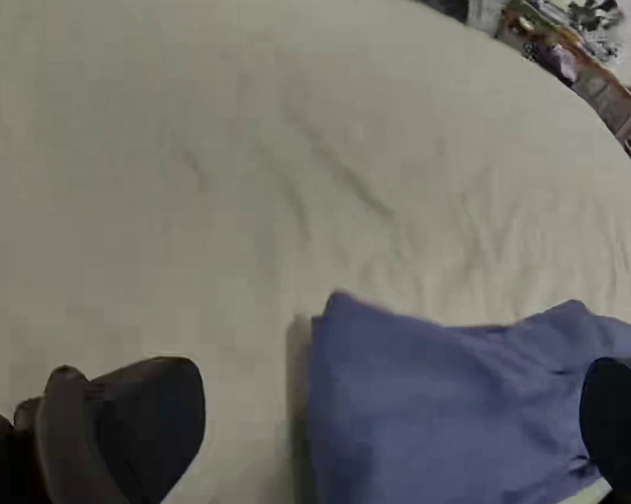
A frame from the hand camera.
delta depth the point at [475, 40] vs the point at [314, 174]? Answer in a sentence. It's 359 mm deeper.
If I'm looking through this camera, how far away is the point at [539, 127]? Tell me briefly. 462 mm, roughly.
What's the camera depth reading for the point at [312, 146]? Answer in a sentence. Its depth is about 245 mm.
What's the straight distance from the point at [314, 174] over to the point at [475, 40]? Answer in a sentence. My estimate is 654 mm.
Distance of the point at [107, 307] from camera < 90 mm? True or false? False
